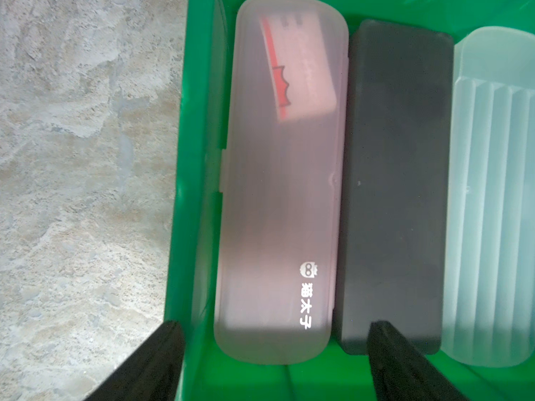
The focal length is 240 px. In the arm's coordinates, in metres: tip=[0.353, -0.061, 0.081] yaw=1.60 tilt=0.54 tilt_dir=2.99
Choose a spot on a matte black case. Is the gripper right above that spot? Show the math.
Matte black case: pixel (397, 184)
Spot straight below the gripper: (268, 290)
Error right in the picture ≈ 0.081 m
Error up in the picture ≈ 0.060 m
Picture right, in the arm's axes = (cos(yaw), sin(yaw)) = (cos(1.60), sin(1.60)) = (-0.029, 1.000)
Picture up, in the arm's axes = (-sin(yaw), cos(yaw)) = (-1.000, -0.029)
Move = error right × picture right + error up × picture up = 0.081 × (-0.029, 1.000) + 0.060 × (-1.000, -0.029) = (-0.062, 0.079) m
Target = tip + move = (0.353, -0.061) + (-0.062, 0.079) = (0.291, 0.018) m
Length of the move = √((-0.062)² + 0.079²) = 0.100 m
Lined up (within 0.02 m)? 0.100 ≥ 0.02, so no
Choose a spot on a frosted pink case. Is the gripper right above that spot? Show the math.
Frosted pink case: pixel (278, 184)
Spot straight below the gripper: (268, 290)
Error right in the picture ≈ 0.007 m
Error up in the picture ≈ 0.060 m
Picture right, in the arm's axes = (cos(yaw), sin(yaw)) = (cos(1.60), sin(1.60)) = (-0.029, 1.000)
Picture up, in the arm's axes = (-sin(yaw), cos(yaw)) = (-1.000, -0.029)
Move = error right × picture right + error up × picture up = 0.007 × (-0.029, 1.000) + 0.060 × (-1.000, -0.029) = (-0.060, 0.005) m
Target = tip + move = (0.353, -0.061) + (-0.060, 0.005) = (0.293, -0.056) m
Length of the move = √((-0.060)² + 0.005²) = 0.060 m
Lined up (within 0.02 m)? 0.060 ≥ 0.02, so no
